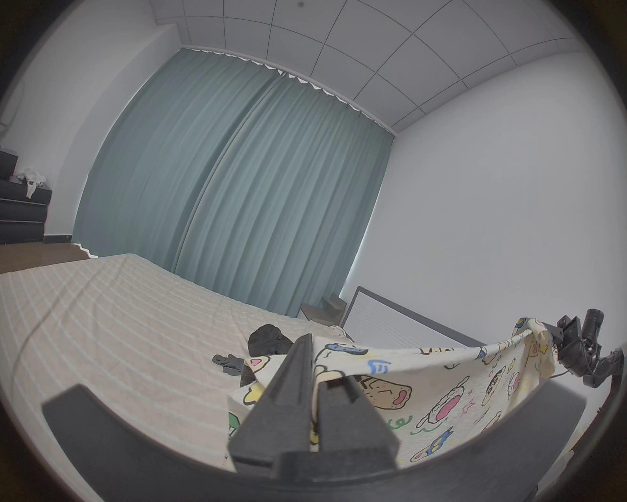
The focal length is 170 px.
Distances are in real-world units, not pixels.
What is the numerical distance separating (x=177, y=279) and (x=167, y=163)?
1.159m

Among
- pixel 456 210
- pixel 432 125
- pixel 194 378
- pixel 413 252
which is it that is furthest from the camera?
pixel 432 125

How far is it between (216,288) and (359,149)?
218.2cm

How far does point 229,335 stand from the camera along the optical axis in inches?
30.07

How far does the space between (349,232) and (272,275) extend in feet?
3.101

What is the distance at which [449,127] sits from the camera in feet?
3.475

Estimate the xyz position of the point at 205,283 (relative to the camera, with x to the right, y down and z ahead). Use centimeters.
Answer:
(-101.6, 31.5, 142.3)

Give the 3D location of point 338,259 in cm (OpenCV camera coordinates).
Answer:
(27.7, 10.3, 183.7)

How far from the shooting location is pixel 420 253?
1056mm

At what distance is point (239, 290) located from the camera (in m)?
1.523

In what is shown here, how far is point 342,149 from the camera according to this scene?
5.713 ft

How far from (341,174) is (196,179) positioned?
4.872ft

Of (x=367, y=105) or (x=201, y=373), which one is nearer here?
(x=201, y=373)

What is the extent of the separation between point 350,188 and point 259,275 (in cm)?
133.7

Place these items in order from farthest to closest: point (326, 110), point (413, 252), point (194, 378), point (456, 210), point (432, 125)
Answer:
point (326, 110)
point (432, 125)
point (413, 252)
point (456, 210)
point (194, 378)

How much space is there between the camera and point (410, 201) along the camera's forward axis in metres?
1.338

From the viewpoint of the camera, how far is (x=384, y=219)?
5.290ft

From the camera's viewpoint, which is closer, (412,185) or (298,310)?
(412,185)

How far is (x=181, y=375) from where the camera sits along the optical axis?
0.396 m

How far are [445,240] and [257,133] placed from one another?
188.5 cm

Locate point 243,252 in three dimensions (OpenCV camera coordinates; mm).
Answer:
(-650, 14, 1510)

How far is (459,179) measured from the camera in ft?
2.933

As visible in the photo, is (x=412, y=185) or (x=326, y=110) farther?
(x=326, y=110)
